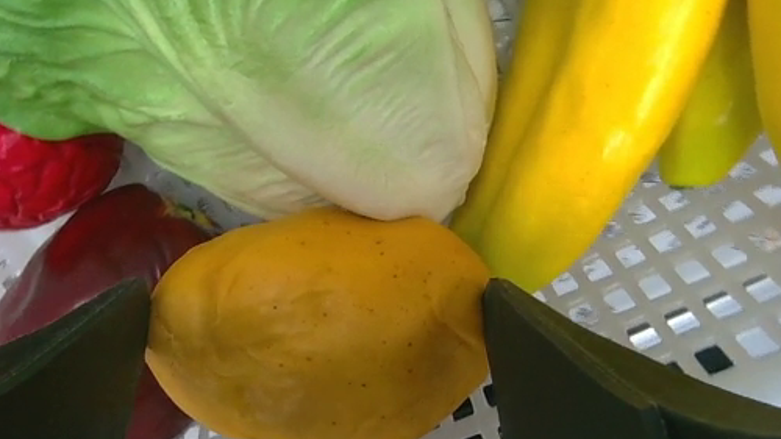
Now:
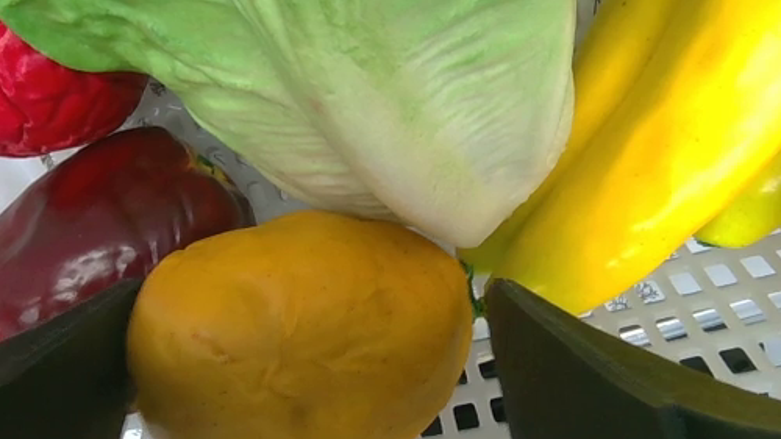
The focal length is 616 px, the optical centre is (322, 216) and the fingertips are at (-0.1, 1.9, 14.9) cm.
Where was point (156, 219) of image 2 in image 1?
[138, 262]
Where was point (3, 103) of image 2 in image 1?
out of view
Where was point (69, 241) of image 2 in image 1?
[66, 292]
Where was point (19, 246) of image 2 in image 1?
[25, 303]
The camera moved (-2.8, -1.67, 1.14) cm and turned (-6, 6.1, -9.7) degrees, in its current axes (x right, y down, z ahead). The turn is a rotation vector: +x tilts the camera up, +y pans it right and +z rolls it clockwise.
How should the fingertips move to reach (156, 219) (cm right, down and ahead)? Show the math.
Same point in image 1: (138, 262)
Lens distortion: small
Corrected for the turn = (138, 262) rotated by (6, -6.1, 9.7) degrees = (64, 160)
Shift in x = 64 - 156 = -92 px
Pixels from centre = 64 - 322 = -258 px
Depth = (focal length · move right - pixels from centre · move ahead) / shift = (616 · (-2.8) - (-258) · 1.14) / (-92) = (-1724.8 - (-294.12)) / (-92) = -1430.68 / (-92) = 15.6 cm
Right of the camera = (x - centre x) · depth / focal length = (156 - 322) · 15.6 / 616 = -4.2 cm
Down from the camera = (y - centre y) · depth / focal length = (219 - 216) · 15.6 / 616 = 0.1 cm
From the fingertips = (right, down, depth) - fingertips = (-4.2, 0.1, 15.6) - (-0.1, 1.9, 14.9) = (-4.1, -1.8, 0.7) cm
If I closed now, would that point be between the fingertips? no
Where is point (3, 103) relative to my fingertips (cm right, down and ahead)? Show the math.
Same point in image 1: out of view, so can't triangulate
Depth ≈ 14.0 cm
Right of the camera = (x - centre x) · depth / focal length = (3 - 322) · 14.0 / 616 = -7.2 cm
Down from the camera = (y - centre y) · depth / focal length = (103 - 216) · 14.0 / 616 = -2.6 cm
From the fingertips = (right, down, depth) - fingertips = (-7.2, -2.6, 14.0) - (-0.1, 1.9, 14.9) = (-7.1, -4.5, -0.9) cm
If I closed now, would that point be between the fingertips? no
